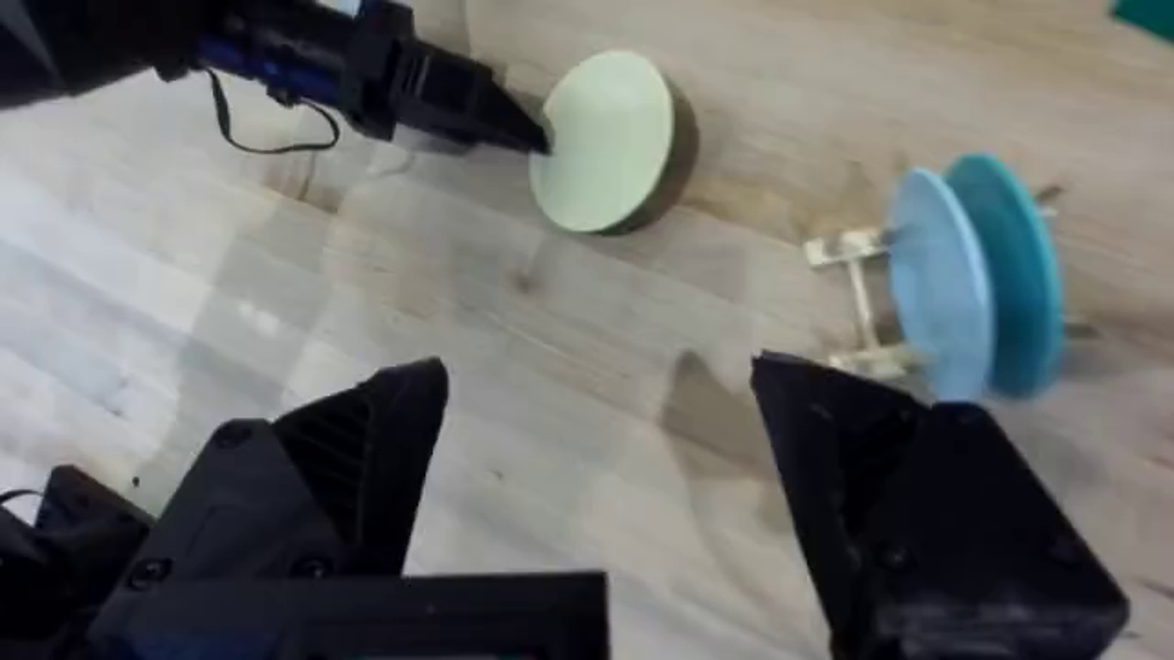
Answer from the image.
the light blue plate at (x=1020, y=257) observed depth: 27.4 centimeters.
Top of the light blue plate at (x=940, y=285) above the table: 12.0 centimeters.
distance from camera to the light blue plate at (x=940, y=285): 30.9 centimeters.
